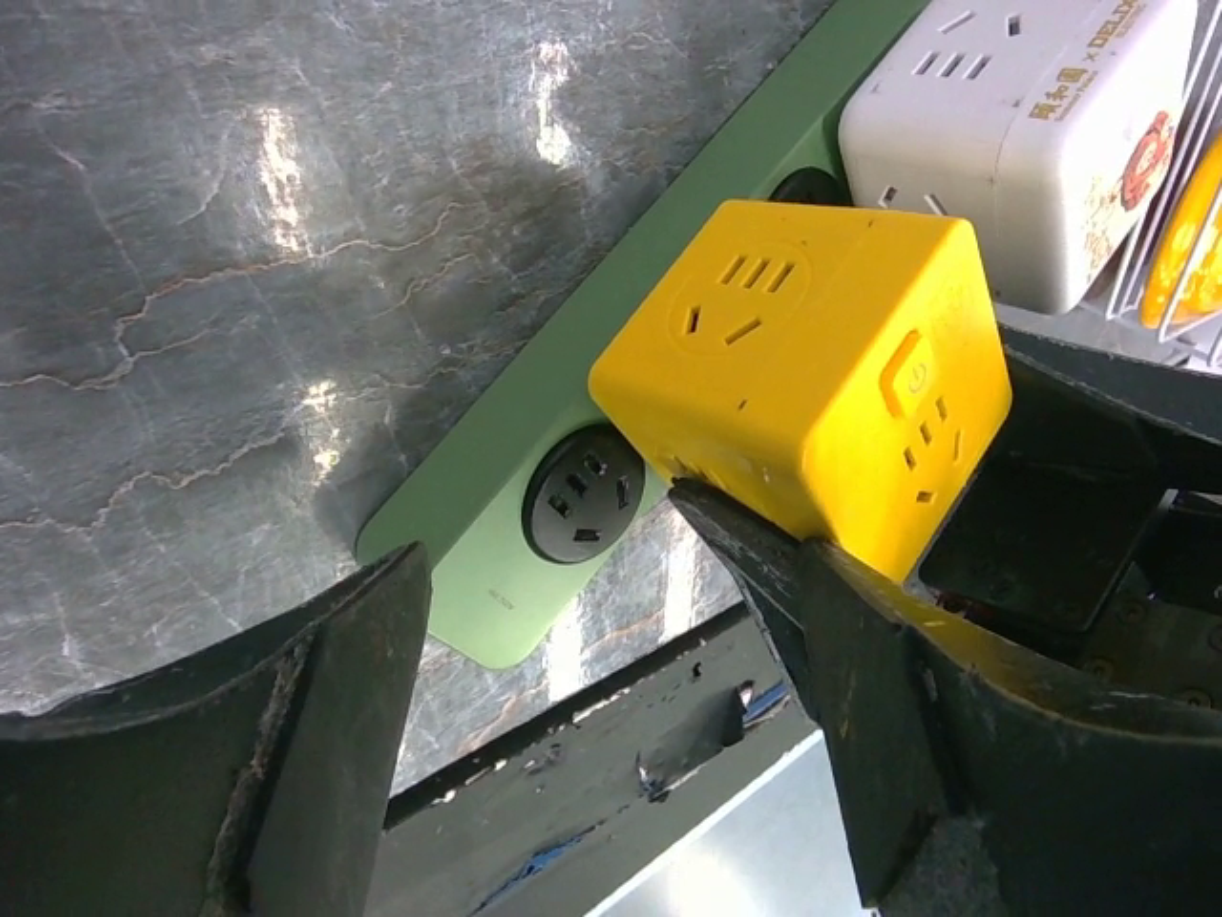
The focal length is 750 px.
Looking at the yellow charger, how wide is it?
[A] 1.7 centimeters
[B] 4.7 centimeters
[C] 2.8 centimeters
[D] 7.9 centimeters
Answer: D
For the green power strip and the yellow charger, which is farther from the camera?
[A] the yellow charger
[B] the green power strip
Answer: B
